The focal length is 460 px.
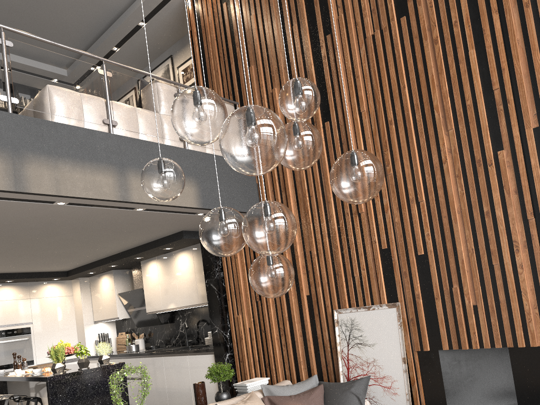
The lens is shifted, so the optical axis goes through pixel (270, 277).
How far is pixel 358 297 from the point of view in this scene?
4480 mm

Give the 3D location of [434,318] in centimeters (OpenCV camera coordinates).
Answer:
(142, 36, 399)

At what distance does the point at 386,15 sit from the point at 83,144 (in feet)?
9.55

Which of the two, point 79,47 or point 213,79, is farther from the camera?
point 79,47

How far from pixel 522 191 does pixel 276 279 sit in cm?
233

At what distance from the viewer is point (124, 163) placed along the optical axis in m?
4.07

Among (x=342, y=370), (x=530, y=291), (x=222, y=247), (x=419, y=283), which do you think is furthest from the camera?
(x=342, y=370)

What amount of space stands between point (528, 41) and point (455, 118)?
2.29ft

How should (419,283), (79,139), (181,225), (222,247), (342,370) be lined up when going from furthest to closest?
(181,225)
(342,370)
(419,283)
(79,139)
(222,247)

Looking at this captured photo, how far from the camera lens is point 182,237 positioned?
5.69 m

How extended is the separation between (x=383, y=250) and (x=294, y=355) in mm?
1564

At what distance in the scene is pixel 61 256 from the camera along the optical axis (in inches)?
249

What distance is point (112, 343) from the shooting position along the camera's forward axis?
8.47 metres

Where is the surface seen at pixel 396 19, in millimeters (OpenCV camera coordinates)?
(1126, -2303, 4115)

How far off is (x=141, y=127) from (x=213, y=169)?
0.85 m

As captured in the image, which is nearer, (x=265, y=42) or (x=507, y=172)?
(x=507, y=172)

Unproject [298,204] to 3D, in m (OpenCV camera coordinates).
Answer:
(0.31, -0.78, 4.95)

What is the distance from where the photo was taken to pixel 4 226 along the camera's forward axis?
4.33 m

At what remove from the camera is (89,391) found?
516cm

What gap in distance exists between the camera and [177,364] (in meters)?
6.32

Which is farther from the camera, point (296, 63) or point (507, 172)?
point (296, 63)

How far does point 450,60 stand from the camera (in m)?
3.80

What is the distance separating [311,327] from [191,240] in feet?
6.60
